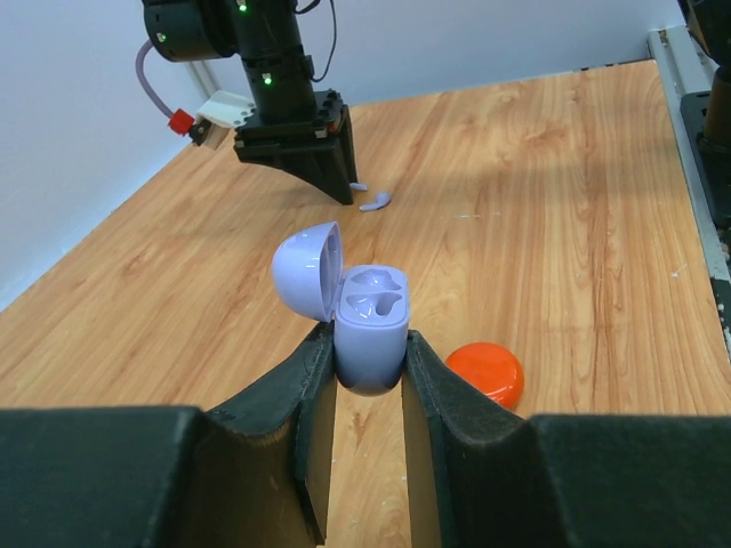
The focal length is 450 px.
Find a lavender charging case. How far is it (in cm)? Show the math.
Position in the image: (367, 297)
Endpoints: (302, 231), (401, 368)
Apparent span = √((401 − 302)² + (368 − 231)²) = 169 px
Actual span ≈ 4.7 cm
Distance = focal length × actual span ÷ apparent span = 450 × 4.7 ÷ 169 = 12.5 cm
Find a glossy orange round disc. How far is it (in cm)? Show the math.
Position in the image: (488, 365)
Endpoints: (460, 347), (522, 390)
Apparent span = √((522 − 460)² + (390 − 347)²) = 75 px
Actual span ≈ 4.4 cm
Distance = focal length × actual span ÷ apparent span = 450 × 4.4 ÷ 75 = 26.4 cm
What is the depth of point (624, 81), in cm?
50.5
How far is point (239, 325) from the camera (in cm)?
38.7
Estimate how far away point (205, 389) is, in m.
0.343
